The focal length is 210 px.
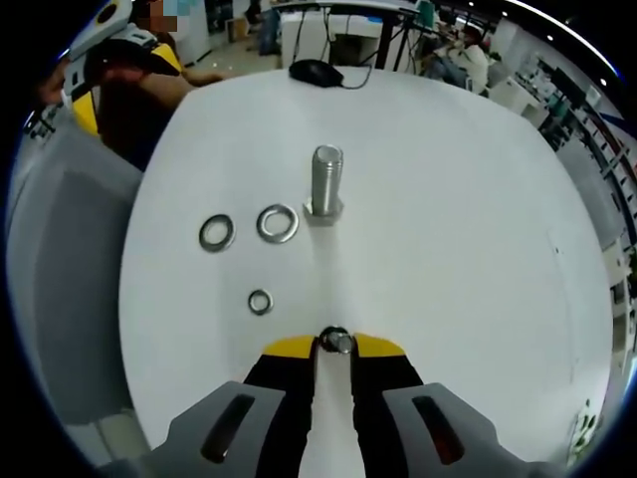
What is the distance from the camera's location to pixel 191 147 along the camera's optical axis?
0.699 feet

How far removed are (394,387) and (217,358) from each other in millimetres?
129

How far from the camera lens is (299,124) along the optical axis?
9.12 inches

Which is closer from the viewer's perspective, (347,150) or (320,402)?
(320,402)

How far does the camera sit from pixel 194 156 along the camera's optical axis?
8.10 inches

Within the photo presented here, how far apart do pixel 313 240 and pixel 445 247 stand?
0.396 feet

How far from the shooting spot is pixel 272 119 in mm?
237

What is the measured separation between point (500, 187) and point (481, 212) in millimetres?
86

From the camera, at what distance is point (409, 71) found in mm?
1410

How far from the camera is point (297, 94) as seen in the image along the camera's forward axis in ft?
0.884

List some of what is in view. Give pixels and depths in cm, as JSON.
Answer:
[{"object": "large bolt", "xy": [326, 183], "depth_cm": 13.4}, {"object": "loose small washer", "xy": [261, 302], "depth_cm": 14.6}]

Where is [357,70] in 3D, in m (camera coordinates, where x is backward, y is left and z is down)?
(-0.334, -0.067, -0.366)

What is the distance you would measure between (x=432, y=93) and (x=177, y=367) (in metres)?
0.582

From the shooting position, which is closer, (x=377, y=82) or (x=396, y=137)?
(x=396, y=137)

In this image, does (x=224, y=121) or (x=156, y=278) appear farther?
(x=224, y=121)

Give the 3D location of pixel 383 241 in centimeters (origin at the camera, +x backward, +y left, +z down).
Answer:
(-17.2, -4.8, -0.1)

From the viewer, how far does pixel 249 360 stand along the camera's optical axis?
12.8cm

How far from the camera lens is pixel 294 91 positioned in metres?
0.274
